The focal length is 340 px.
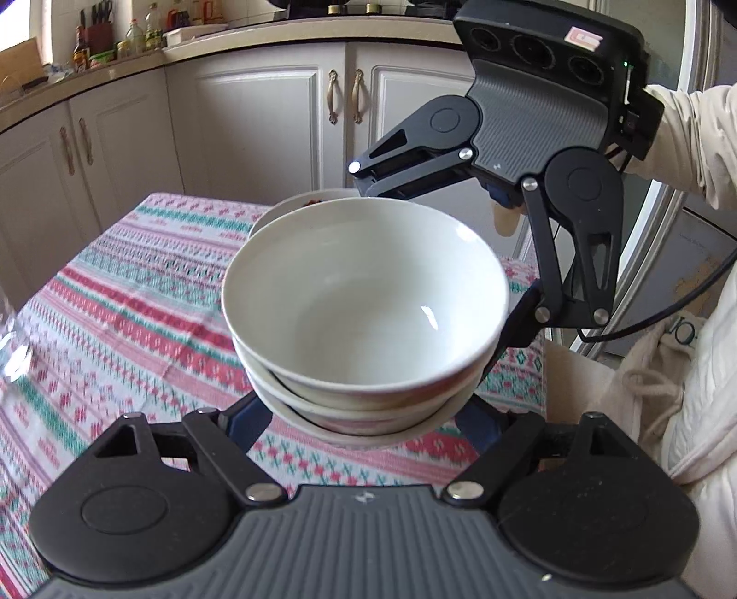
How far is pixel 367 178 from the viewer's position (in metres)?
0.193

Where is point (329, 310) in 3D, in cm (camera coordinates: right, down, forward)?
(-1.7, 0.0, 15.8)

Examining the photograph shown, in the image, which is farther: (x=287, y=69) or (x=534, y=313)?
(x=287, y=69)

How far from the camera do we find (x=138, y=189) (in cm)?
86.9

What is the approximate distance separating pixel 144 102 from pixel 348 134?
2.190 feet

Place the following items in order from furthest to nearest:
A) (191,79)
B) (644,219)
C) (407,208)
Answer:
1. (191,79)
2. (644,219)
3. (407,208)

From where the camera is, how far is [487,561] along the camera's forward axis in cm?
3.9

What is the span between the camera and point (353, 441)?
0.356ft

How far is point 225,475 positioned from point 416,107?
32.49 inches

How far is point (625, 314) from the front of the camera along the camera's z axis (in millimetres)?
589

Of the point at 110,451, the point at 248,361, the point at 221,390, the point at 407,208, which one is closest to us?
the point at 110,451

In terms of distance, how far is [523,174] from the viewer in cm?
14.4

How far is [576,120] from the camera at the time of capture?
12.8 centimetres

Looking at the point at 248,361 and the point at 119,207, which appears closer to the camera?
the point at 248,361

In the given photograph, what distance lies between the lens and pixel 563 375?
313 mm

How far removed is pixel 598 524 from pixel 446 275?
0.125 metres

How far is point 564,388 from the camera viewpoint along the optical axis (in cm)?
30.2

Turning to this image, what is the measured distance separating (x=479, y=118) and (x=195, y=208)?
1.348ft

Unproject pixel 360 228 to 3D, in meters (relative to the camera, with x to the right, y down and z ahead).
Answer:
(-0.003, -0.040, 0.165)

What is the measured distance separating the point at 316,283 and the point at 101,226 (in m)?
1.002

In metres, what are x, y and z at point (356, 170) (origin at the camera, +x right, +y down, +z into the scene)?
(-0.006, -0.083, 0.192)

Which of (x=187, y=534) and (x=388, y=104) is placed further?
(x=388, y=104)

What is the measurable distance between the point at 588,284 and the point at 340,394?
0.373 feet
